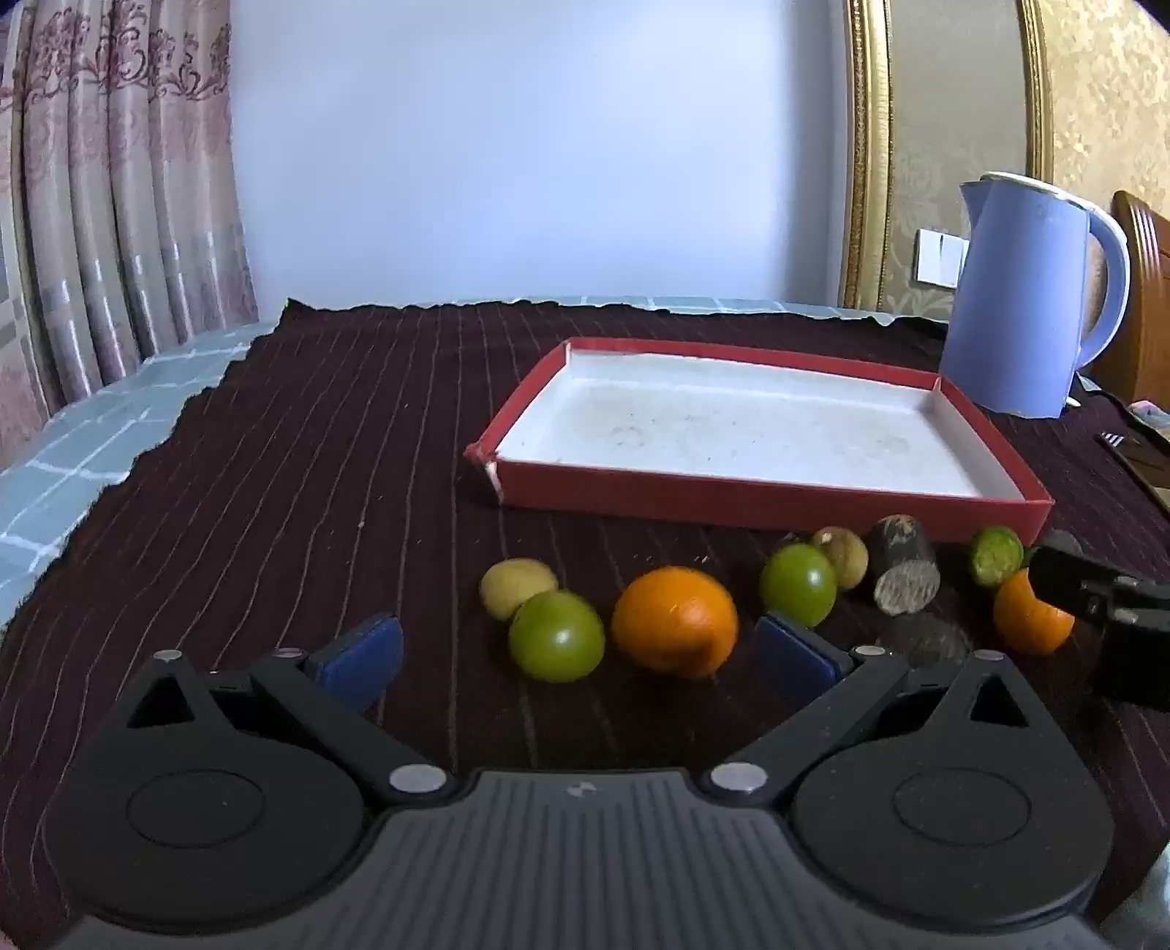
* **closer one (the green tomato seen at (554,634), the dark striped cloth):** the green tomato
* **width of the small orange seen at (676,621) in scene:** 4.5 centimetres
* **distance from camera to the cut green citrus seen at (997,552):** 20.5 centimetres
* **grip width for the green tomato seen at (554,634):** 3.4 centimetres
